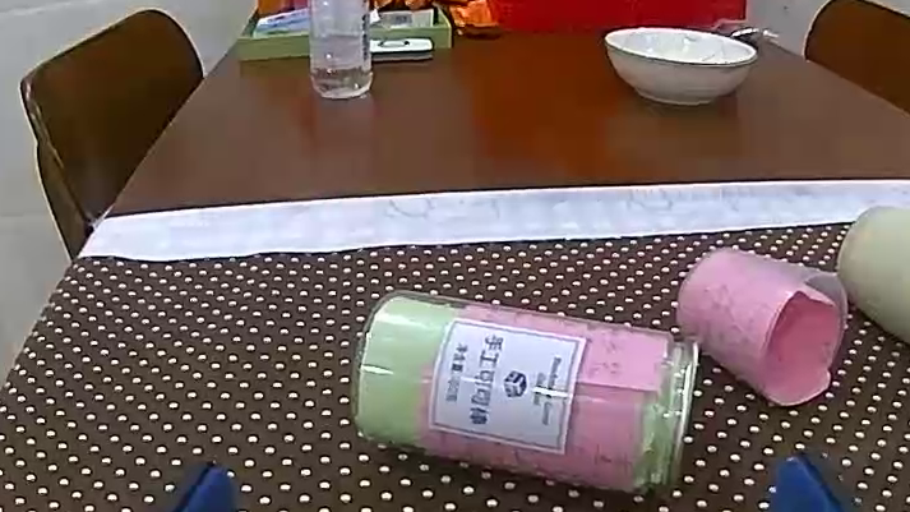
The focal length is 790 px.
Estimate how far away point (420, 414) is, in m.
0.30
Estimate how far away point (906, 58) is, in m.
1.03
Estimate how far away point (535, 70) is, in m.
0.92
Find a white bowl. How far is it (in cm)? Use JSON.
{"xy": [675, 68], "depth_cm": 77.7}
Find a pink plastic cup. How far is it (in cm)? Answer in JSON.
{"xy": [753, 309], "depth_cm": 35.6}
